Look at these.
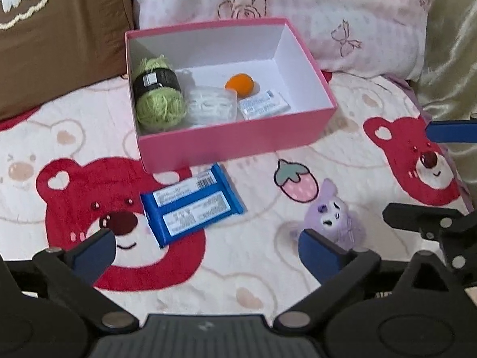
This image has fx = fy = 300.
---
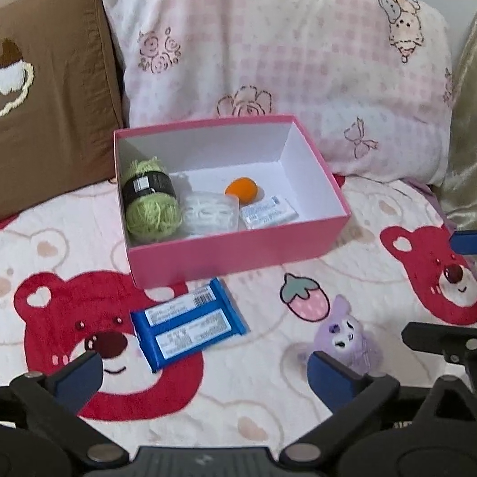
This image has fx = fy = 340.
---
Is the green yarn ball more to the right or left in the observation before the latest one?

left

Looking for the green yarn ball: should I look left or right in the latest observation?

left

